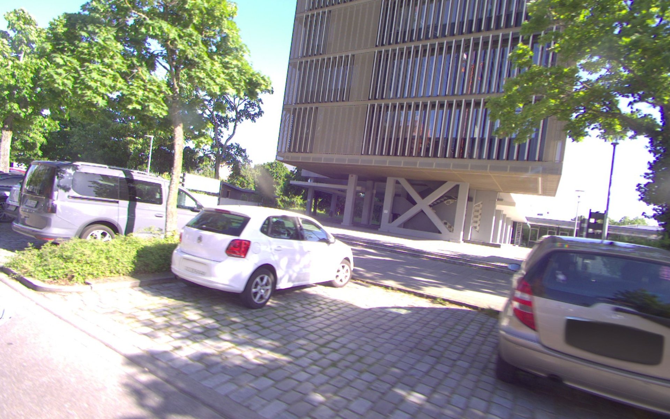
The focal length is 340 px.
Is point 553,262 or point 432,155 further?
point 432,155

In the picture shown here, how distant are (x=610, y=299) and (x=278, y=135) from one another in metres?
27.3

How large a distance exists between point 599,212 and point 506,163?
791 cm

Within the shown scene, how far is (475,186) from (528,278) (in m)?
24.9

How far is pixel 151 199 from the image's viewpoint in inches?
314

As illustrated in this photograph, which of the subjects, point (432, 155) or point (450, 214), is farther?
point (450, 214)

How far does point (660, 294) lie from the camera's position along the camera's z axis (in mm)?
3114

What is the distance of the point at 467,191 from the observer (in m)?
25.5

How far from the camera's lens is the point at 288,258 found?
5.60 m

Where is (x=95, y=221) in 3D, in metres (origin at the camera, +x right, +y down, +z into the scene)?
(-4.87, 0.06, 6.96)

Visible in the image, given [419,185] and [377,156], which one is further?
[419,185]

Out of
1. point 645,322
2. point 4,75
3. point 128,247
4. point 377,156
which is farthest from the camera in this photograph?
point 377,156

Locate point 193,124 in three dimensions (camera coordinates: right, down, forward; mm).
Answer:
(-3239, -2045, 7792)

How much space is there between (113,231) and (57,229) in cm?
111

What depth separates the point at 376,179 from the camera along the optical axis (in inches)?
1229

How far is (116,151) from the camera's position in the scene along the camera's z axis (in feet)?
130

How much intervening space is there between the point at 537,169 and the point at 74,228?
2030 cm

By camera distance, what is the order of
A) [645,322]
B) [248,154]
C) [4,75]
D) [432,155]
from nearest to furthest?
[645,322], [4,75], [432,155], [248,154]

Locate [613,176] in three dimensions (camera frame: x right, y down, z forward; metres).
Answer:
(9.57, -1.40, 11.88)

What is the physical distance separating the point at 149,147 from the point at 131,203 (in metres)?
22.5

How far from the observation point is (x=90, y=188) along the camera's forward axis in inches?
318

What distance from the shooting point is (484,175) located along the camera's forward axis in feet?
70.3

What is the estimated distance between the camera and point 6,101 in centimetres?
1280
